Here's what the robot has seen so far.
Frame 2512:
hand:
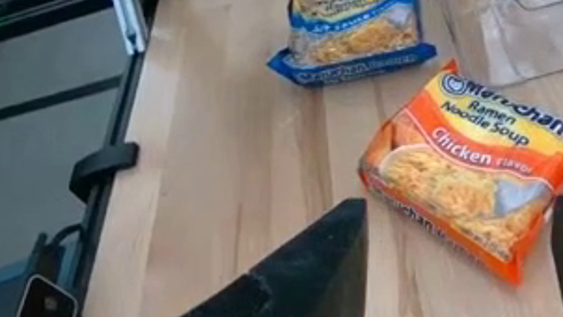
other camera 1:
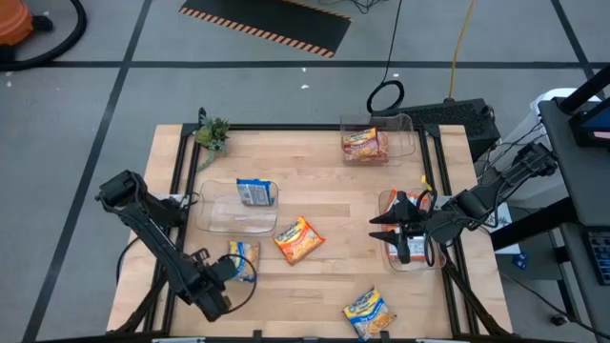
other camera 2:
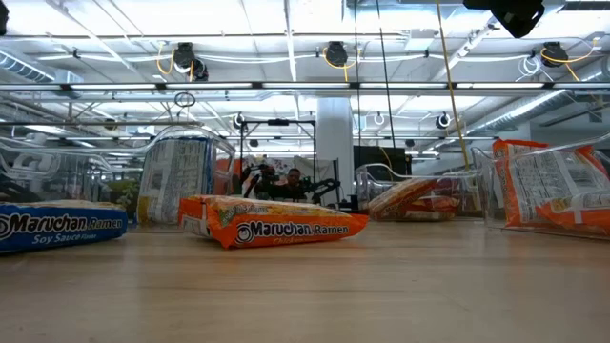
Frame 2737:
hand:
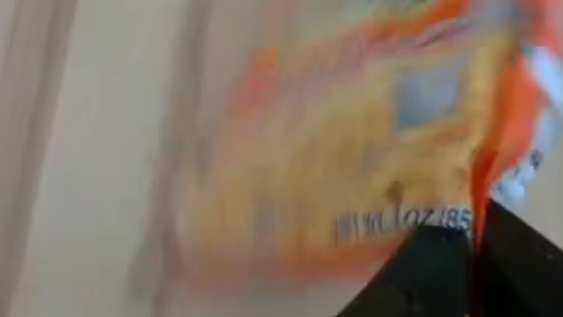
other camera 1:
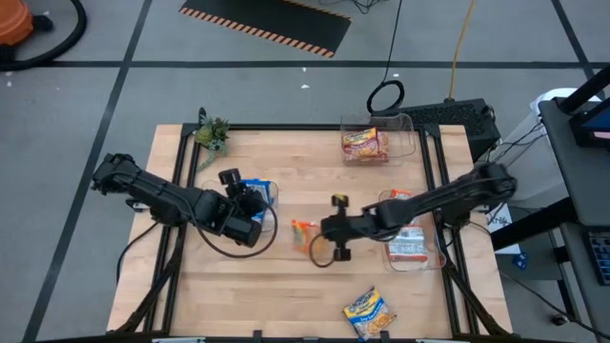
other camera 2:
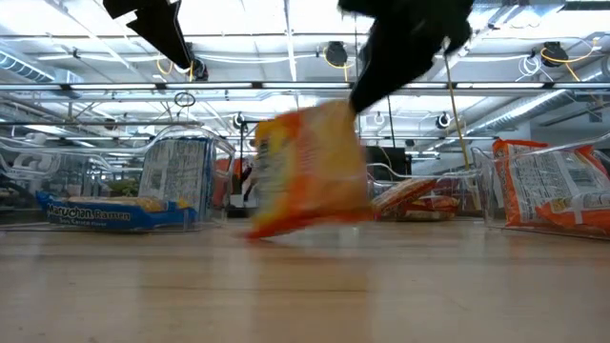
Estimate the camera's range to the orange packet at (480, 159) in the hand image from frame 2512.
14.3 in

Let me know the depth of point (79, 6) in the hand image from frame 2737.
9.2 in

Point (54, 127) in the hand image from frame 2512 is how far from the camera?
89.7 in

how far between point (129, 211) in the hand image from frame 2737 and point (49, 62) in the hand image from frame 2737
2.4 in

